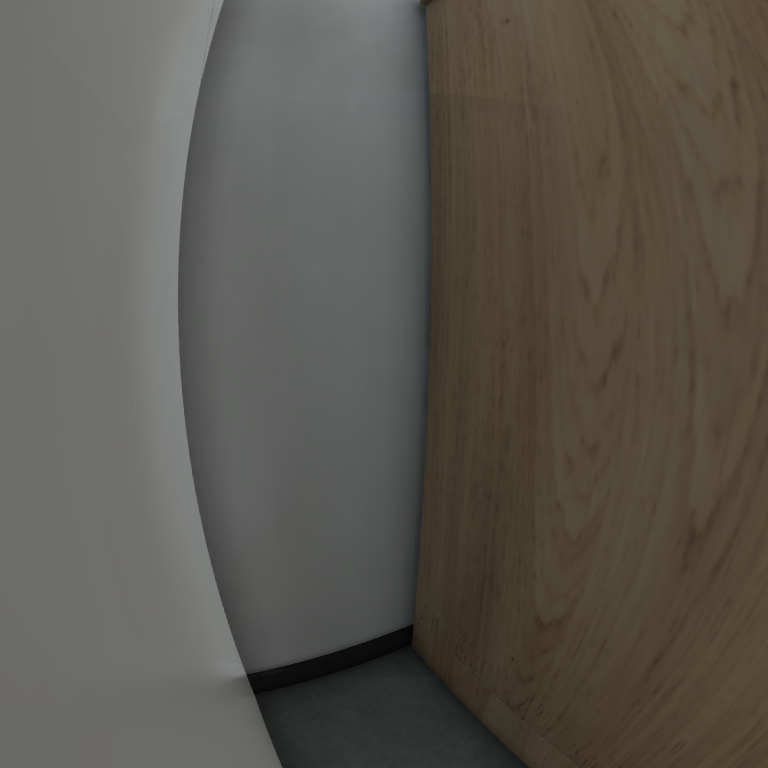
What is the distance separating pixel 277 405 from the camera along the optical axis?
0.307 m

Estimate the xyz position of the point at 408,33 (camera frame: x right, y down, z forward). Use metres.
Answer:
(0.028, -0.400, 0.292)

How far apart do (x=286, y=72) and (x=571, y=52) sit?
243mm

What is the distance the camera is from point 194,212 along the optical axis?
0.806 ft

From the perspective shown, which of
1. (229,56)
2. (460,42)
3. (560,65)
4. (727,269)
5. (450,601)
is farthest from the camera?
(450,601)

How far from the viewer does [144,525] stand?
5.4 centimetres

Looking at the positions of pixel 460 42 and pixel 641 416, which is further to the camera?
pixel 460 42

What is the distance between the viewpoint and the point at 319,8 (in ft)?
0.793

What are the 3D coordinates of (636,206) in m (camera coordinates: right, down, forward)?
(0.144, -0.101, 0.162)

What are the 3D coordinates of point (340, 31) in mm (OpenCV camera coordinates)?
(-45, -362, 259)

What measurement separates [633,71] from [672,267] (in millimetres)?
130

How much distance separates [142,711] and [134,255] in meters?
0.078

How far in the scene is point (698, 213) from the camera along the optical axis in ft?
0.426

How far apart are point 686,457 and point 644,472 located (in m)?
0.029

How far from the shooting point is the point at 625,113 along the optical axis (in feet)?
0.490

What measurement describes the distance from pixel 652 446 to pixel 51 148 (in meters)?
0.242

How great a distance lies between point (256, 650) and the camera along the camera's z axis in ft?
1.090

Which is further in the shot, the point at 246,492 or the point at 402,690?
the point at 402,690

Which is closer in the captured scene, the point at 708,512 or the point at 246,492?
the point at 708,512

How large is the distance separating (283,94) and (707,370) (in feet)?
1.232

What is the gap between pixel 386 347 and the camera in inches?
13.72

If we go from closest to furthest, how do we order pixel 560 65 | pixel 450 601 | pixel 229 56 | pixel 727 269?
pixel 727 269 < pixel 560 65 < pixel 229 56 < pixel 450 601

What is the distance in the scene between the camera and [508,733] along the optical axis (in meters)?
0.258
